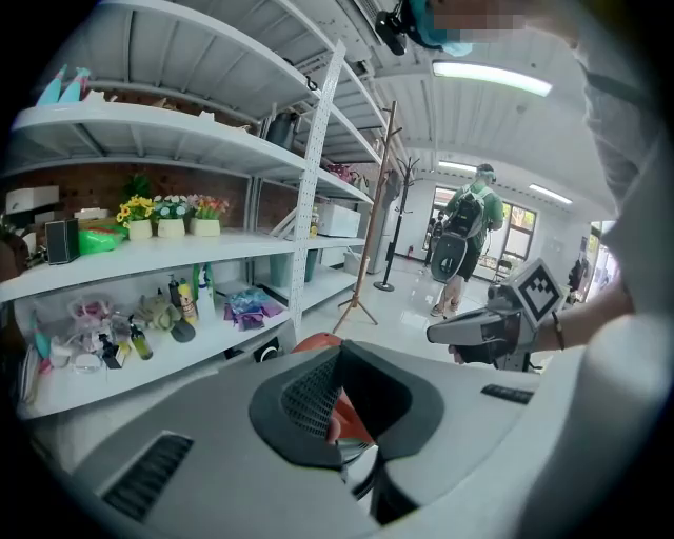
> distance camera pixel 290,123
approximately 57 cm
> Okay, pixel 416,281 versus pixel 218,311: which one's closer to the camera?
pixel 218,311
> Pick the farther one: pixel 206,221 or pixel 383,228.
pixel 383,228
